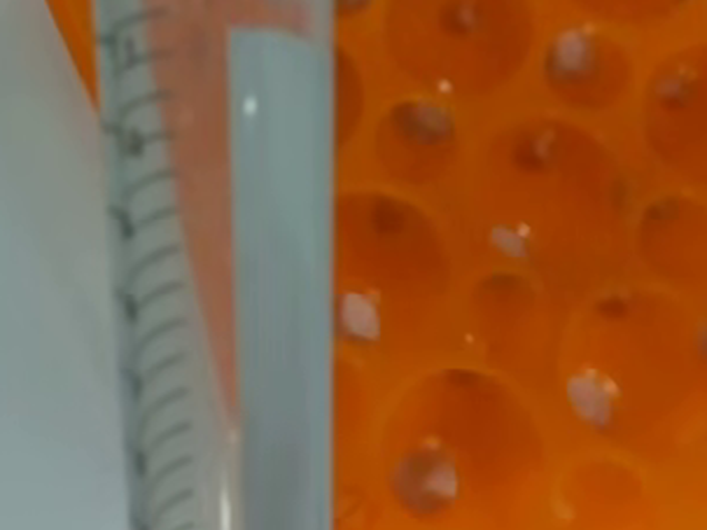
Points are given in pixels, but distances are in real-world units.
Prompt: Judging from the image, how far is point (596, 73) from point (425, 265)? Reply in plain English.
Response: roughly 2.0 in

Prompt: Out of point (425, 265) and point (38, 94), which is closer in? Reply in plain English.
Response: That would be point (425, 265).

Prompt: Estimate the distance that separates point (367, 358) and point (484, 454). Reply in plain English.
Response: Just about 1.1 in.

